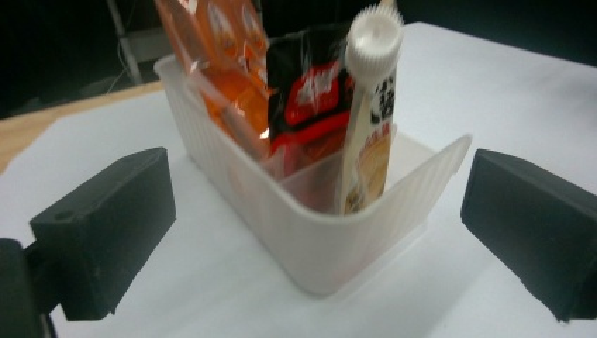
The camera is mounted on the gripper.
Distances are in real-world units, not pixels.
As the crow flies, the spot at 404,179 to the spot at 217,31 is 15 centimeters.
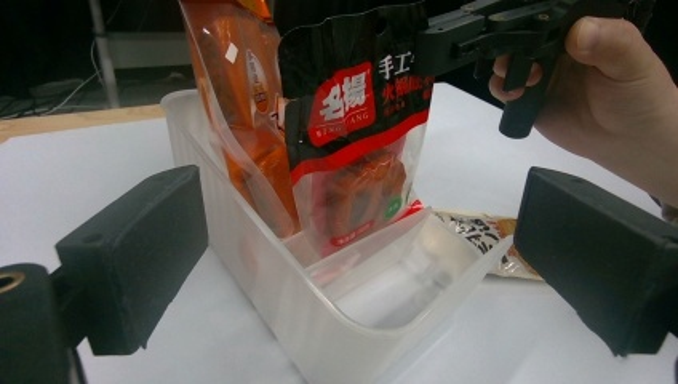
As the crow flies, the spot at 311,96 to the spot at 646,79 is 21 centimeters.
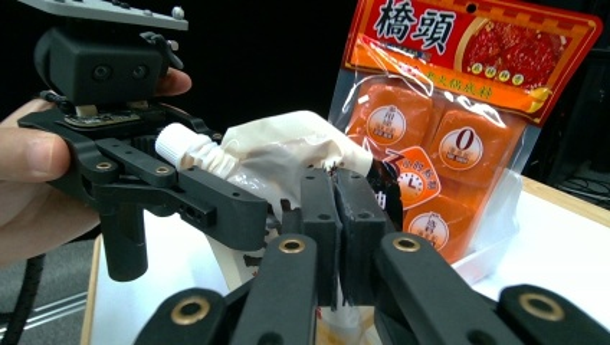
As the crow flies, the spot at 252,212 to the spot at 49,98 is 13 centimeters.
